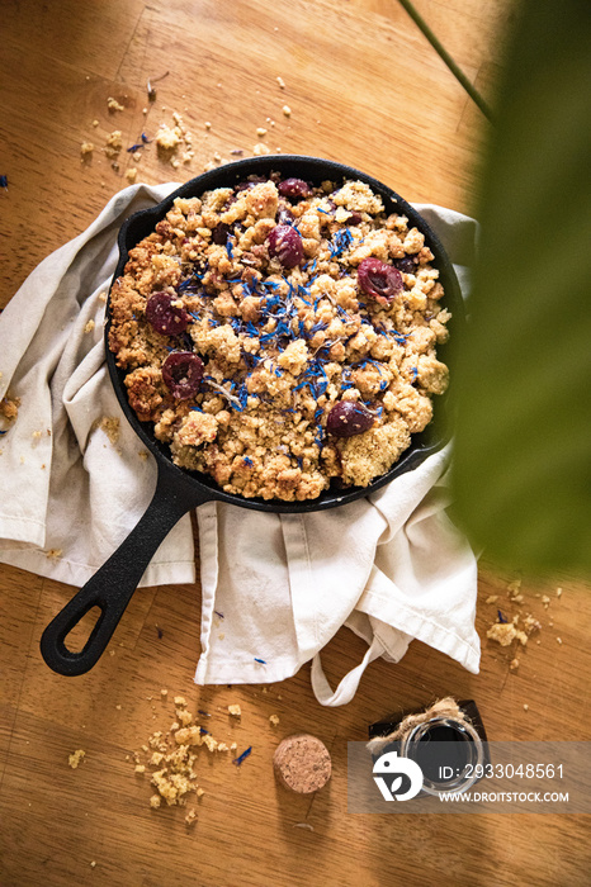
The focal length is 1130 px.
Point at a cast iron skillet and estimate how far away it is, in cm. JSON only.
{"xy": [204, 487], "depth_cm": 62.9}
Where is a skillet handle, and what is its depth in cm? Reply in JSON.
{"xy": [117, 578], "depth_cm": 63.3}
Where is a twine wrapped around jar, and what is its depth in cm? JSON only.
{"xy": [416, 721], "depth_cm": 67.5}
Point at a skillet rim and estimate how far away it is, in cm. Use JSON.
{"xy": [320, 172], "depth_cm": 65.2}
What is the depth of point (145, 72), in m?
0.689
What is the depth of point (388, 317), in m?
0.652
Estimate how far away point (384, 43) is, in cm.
69.5
